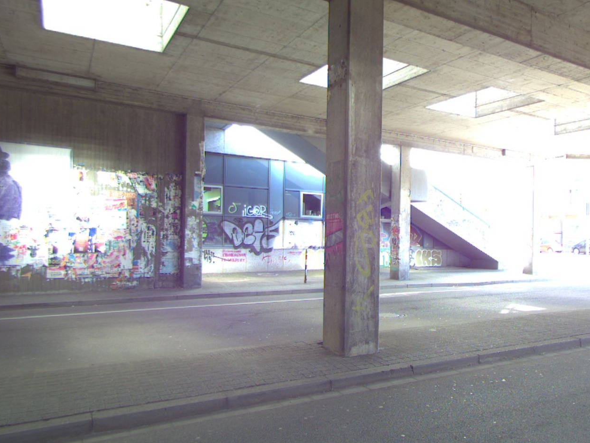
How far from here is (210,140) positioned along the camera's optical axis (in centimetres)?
1662

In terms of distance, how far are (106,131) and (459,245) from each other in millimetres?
15247

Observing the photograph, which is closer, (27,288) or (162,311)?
(162,311)

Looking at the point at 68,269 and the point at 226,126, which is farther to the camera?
the point at 226,126

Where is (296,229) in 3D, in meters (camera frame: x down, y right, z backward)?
(0.28, 0.11, -18.03)

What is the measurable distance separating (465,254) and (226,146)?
1247 cm

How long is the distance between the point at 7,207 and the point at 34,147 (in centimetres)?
143

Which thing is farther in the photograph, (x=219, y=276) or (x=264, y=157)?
(x=264, y=157)

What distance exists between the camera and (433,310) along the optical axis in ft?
28.5

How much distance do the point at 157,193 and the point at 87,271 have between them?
244 cm

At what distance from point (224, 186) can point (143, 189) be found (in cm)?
474

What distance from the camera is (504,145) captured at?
58.6 ft

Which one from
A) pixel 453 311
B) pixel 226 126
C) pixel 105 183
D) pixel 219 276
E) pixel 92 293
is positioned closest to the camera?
pixel 453 311

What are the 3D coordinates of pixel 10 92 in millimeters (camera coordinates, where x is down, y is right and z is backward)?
(-2761, -6330, -11279)

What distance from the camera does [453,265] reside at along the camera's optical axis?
19.6 metres

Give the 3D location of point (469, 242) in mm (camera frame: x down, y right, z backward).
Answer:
(865, 7639, -19676)

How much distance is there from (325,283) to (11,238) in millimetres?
8824

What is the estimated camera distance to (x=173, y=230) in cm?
1267

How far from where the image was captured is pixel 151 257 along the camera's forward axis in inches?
491

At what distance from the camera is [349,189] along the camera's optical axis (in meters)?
5.24

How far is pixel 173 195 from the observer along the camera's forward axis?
41.7 ft

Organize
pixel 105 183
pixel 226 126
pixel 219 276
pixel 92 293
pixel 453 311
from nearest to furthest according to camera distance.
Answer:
pixel 453 311 → pixel 92 293 → pixel 105 183 → pixel 219 276 → pixel 226 126

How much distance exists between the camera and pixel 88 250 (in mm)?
11837
